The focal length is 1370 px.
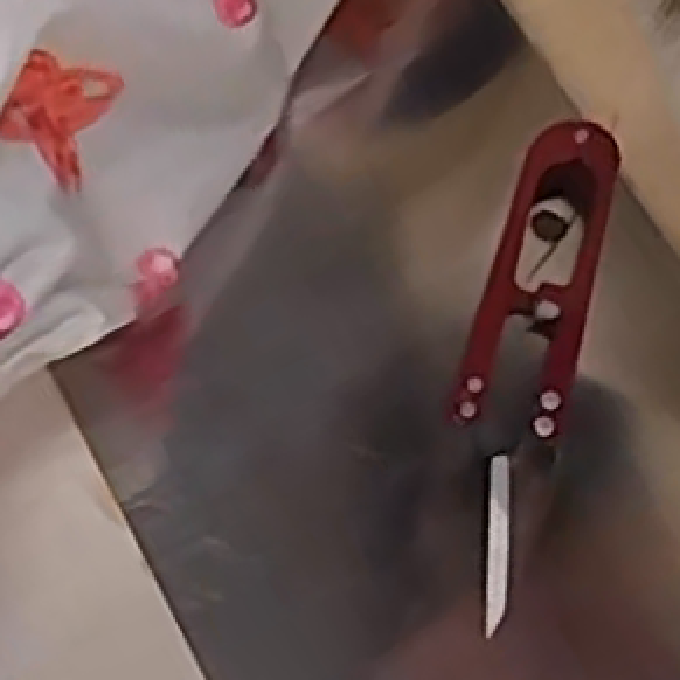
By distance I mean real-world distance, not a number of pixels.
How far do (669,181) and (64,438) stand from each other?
0.16 meters

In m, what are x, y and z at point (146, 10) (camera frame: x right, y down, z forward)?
(-0.037, -0.063, 0.274)

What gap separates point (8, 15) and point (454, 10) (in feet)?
0.67

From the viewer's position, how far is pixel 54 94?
264mm

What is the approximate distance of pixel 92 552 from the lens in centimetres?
27.9

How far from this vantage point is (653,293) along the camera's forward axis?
1.109ft

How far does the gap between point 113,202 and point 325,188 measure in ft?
0.53

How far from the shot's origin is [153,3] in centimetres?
27.5

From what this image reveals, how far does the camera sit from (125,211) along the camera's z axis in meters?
0.28

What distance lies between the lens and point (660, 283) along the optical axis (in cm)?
33.8

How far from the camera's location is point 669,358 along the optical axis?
33.6cm

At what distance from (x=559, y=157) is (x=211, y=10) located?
86 millimetres

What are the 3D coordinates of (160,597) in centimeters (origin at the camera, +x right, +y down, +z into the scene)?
(-3.6, 5.1, 27.6)

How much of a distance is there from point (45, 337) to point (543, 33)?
0.17 m

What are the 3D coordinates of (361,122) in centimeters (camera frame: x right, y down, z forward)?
(0.7, -6.4, 41.6)

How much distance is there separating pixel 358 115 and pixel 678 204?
11.4 centimetres

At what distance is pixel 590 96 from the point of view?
1.141 feet

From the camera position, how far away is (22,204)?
245mm
